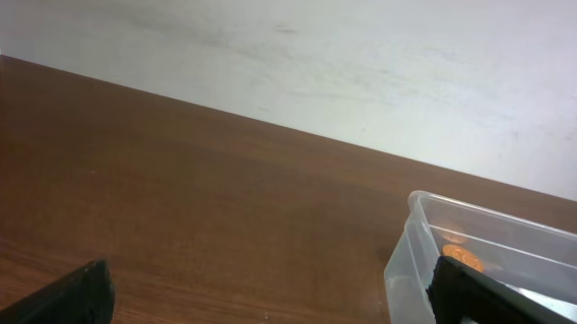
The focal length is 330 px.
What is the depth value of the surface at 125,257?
0.29m
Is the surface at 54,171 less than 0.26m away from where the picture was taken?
no
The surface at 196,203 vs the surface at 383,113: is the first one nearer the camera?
yes
